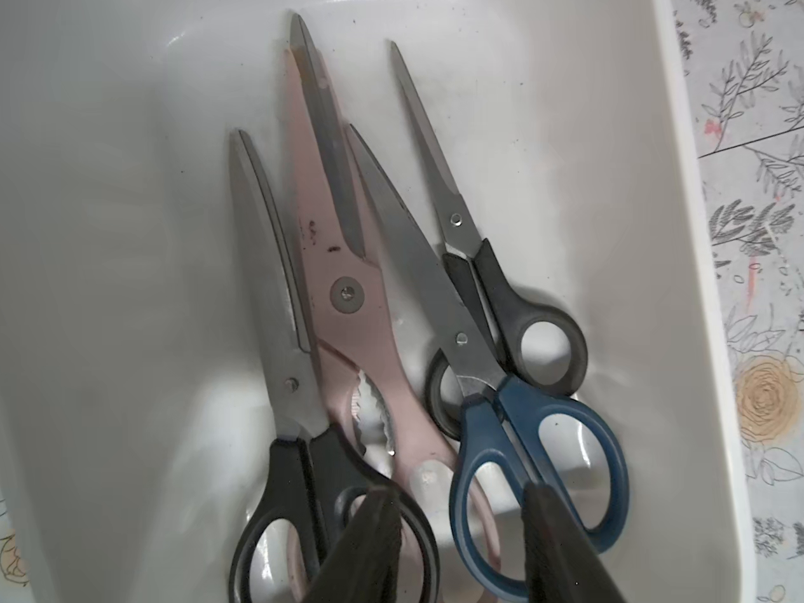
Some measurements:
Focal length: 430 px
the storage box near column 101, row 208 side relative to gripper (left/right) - Left
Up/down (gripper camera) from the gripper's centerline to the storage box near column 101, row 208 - Up
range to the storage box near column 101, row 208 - 5 inches
